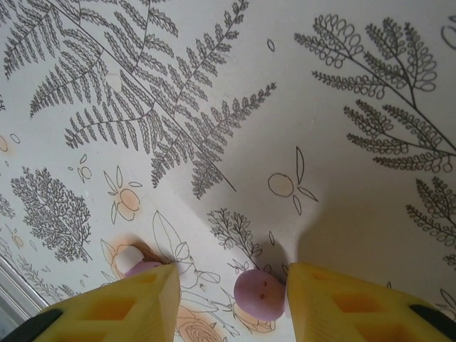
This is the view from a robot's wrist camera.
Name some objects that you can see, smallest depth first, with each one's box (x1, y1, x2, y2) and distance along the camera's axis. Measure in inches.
purple round object: [234, 269, 285, 321], 3.8 in
white and purple object: [116, 246, 162, 277], 4.8 in

